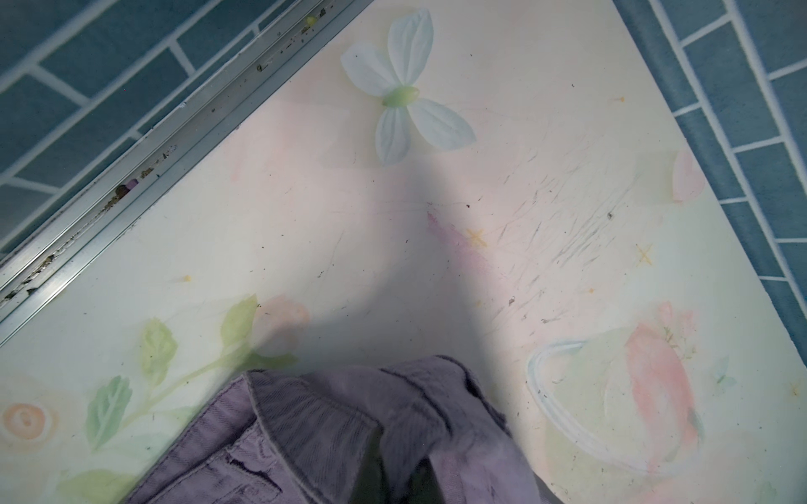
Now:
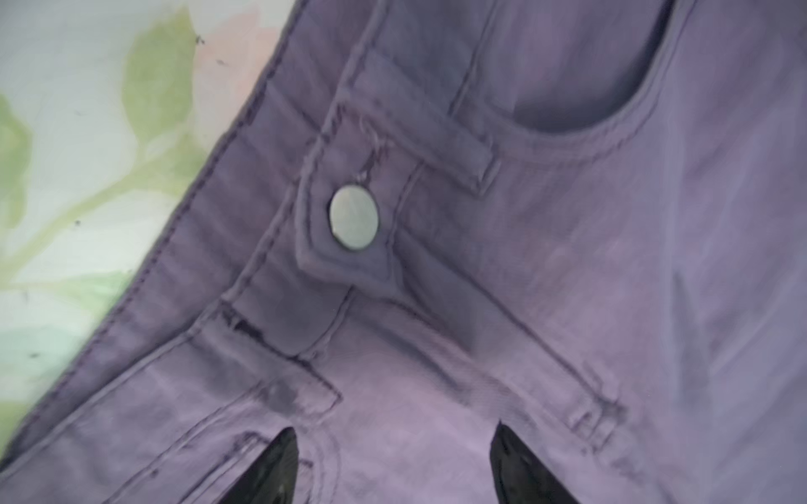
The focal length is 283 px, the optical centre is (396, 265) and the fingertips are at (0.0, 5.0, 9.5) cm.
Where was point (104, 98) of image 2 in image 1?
[213, 328]
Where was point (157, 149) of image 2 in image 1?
[231, 349]
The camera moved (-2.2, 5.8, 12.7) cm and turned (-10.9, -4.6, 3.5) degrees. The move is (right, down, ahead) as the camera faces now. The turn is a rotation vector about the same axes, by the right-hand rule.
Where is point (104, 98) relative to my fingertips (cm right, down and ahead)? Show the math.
Same point in image 1: (213, 328)
Lens distortion: small, but non-square pixels can throw off triangulation
Depth ≈ 8.6 cm
Right of the camera ≈ -8.8 cm
Down from the camera ≈ -4.8 cm
From the fingertips = (right, down, depth) − fingertips = (-8.8, -4.8, 8.6) − (0.0, 5.0, 9.5) = (-8.8, -9.8, -0.9) cm
Is that point where the fingertips would close? no
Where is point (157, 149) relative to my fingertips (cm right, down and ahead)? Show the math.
Same point in image 1: (231, 349)
Lens distortion: small, but non-square pixels can throw off triangulation
Depth ≈ 9.1 cm
Right of the camera ≈ -7.6 cm
Down from the camera ≈ -3.5 cm
From the fingertips = (right, down, depth) − fingertips = (-7.6, -3.5, 9.1) − (0.0, 5.0, 9.5) = (-7.6, -8.5, -0.4) cm
Is that point where the fingertips would close? no
